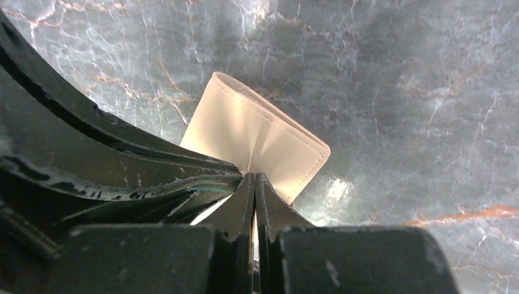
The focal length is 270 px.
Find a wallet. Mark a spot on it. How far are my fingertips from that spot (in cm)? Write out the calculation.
Where the fingertips would meet: pixel (256, 178), depth ≈ 14.9 cm
Wallet: pixel (242, 131), depth ≈ 15.3 cm
Ahead = object depth − fingertip depth = 15.3 − 14.9 = 0.4 cm
Right of the fingertips ≈ -0.8 cm
Down from the fingertips ≈ -2.6 cm
Straight-line distance = √(ahead² + right² + down²) = √(0.4² + (-0.8)² + (-2.6)²) = 2.7 cm
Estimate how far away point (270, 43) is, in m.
0.14
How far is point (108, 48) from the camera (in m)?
0.18
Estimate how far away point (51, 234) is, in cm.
6.4
